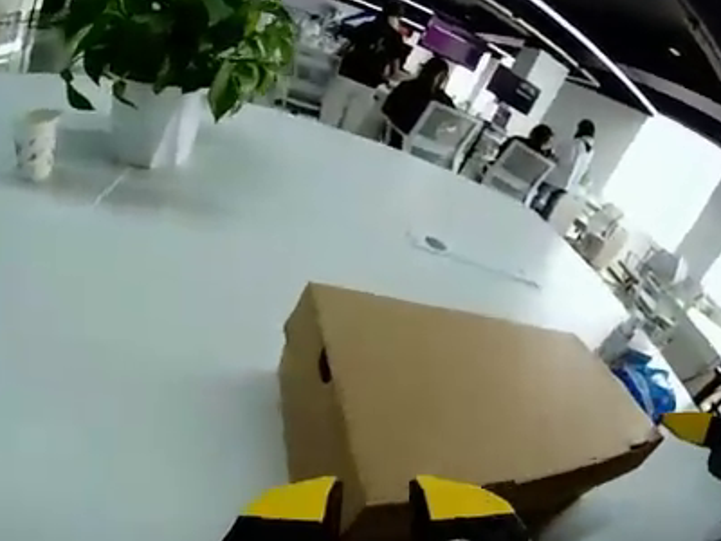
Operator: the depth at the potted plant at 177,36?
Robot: 34.6cm
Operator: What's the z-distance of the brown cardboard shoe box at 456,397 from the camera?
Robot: 18.6cm
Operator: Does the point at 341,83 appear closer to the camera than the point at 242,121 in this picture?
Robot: no
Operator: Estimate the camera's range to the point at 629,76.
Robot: 410.3cm
